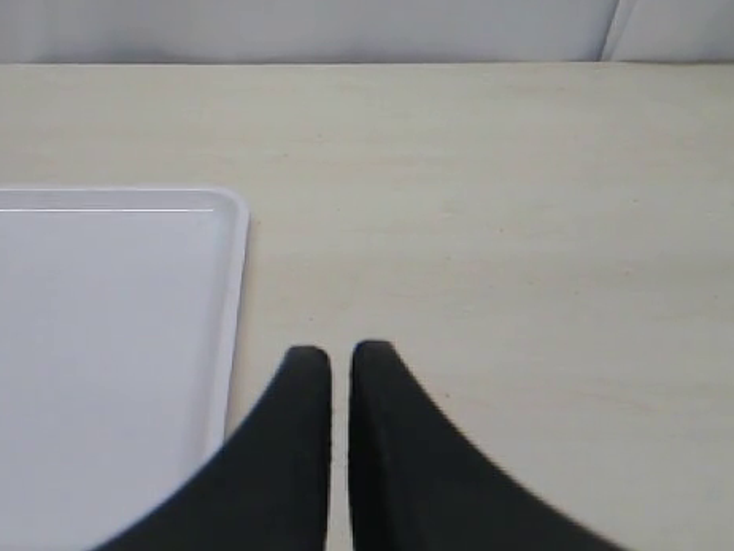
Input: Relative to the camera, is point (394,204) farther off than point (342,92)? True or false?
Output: False
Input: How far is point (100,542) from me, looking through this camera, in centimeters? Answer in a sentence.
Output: The depth of point (100,542) is 28.9 cm.
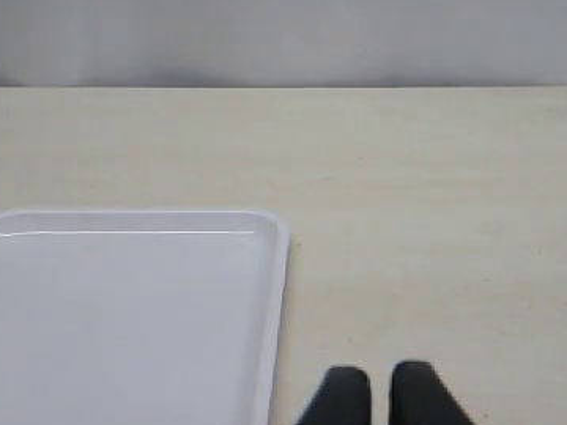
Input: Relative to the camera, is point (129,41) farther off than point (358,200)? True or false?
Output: True
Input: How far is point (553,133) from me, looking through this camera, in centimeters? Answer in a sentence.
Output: The depth of point (553,133) is 55.4 cm.
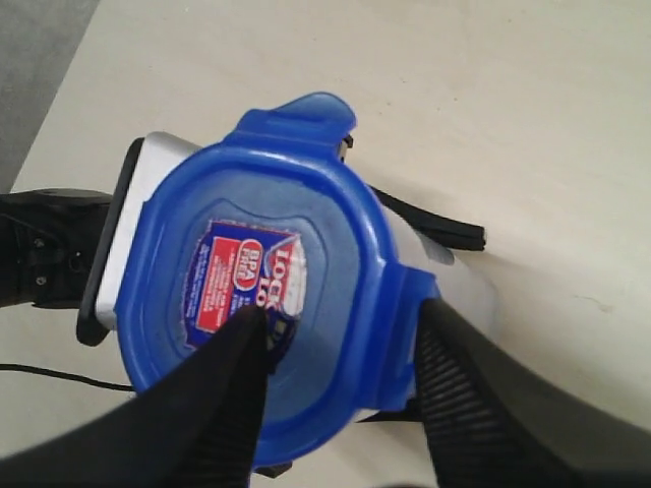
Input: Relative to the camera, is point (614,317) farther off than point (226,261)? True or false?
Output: True
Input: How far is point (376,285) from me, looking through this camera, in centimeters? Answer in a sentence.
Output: The depth of point (376,285) is 10.5 cm.
